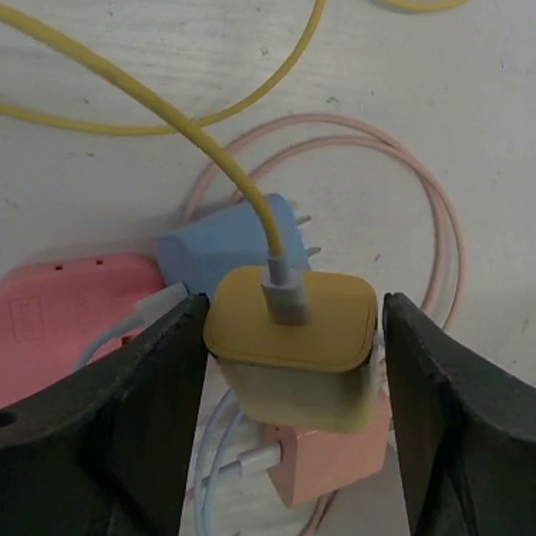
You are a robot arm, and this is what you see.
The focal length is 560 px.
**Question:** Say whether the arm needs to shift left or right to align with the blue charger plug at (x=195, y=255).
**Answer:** left

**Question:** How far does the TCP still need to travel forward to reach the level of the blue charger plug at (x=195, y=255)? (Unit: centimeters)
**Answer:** The blue charger plug at (x=195, y=255): 2.4 cm.

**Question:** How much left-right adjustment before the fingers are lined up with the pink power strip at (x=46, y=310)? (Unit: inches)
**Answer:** From here, 3.2 in left.

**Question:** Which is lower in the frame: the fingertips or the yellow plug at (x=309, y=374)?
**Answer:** The yellow plug at (x=309, y=374) is lower in the frame.

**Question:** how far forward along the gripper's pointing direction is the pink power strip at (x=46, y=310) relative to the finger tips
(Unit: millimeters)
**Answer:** Estimated 12 mm.

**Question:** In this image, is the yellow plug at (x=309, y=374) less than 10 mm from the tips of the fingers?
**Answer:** no

